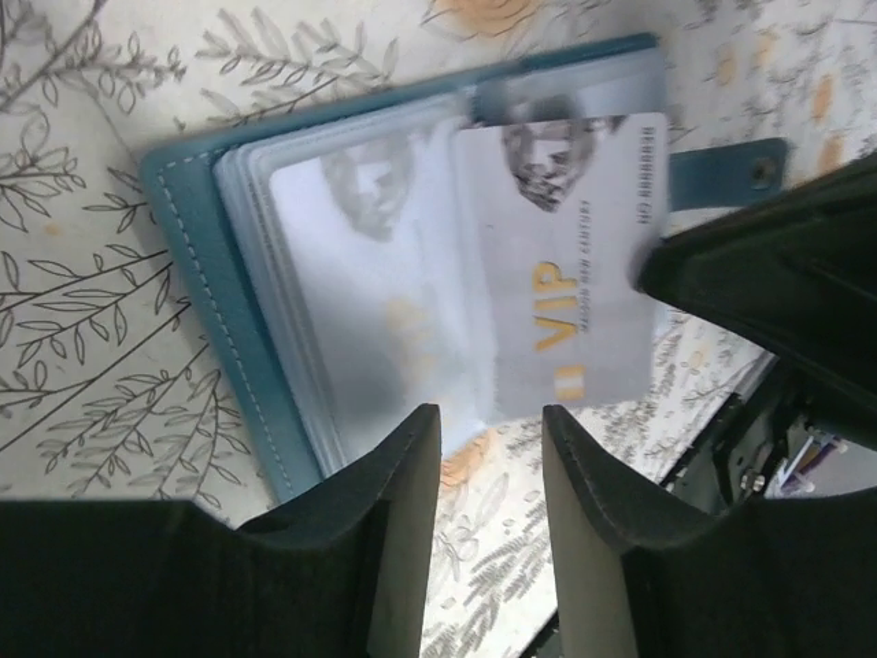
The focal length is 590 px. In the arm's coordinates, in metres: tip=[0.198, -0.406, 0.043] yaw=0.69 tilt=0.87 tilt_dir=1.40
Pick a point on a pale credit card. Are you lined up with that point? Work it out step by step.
Pale credit card: at (565, 178)
Going straight down, the gripper lands at: (445, 385)
Error right in the image ≈ 0.025 m
Error up in the image ≈ 0.056 m
Image right, in the arm's axes = (cos(yaw), sin(yaw)) = (cos(0.69), sin(0.69)) = (0.771, 0.637)
Image up, in the arm's axes = (-sin(yaw), cos(yaw)) = (-0.637, 0.771)
Move = error right * image right + error up * image up = 0.025 * (0.771, 0.637) + 0.056 * (-0.637, 0.771) = (-0.016, 0.059) m
New position = tip + move = (0.198, -0.406) + (-0.016, 0.059) = (0.182, -0.347) m
Distance to move = sqrt((-0.016)^2 + 0.059^2) = 0.061 m
Lined up (within 0.02 m)? 0.061 >= 0.02, so no
